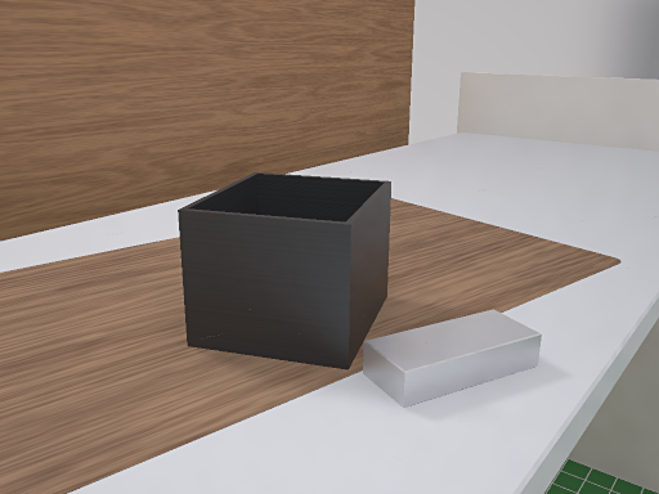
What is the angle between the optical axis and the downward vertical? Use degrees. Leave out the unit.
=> 72
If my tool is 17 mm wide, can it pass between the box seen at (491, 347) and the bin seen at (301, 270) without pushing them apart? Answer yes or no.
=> no
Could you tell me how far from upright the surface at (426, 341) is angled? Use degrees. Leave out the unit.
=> 90
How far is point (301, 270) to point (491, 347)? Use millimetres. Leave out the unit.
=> 123
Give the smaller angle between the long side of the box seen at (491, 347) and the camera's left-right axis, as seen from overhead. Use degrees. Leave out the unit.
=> 28
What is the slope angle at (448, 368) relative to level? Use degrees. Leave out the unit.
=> 89
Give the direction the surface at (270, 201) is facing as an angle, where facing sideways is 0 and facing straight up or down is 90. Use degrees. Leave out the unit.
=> 0
